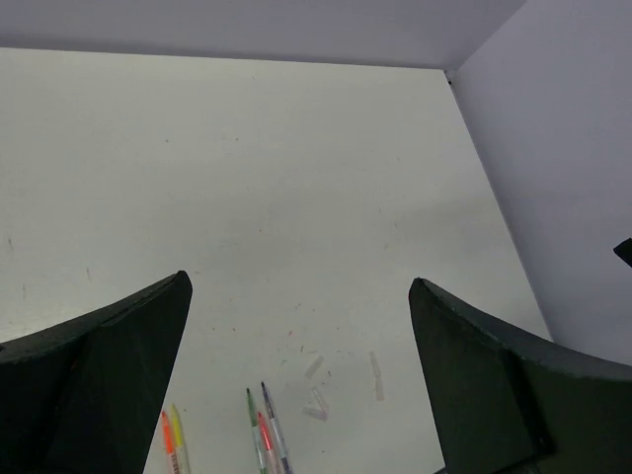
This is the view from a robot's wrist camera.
### Were the photo reflected across its vertical midline, where would the yellow pen at (x=181, y=449) end up, right or left?
right

### If this photo were rotated 360 degrees, which side would the yellow pen at (x=181, y=449) be on, left or right?
left

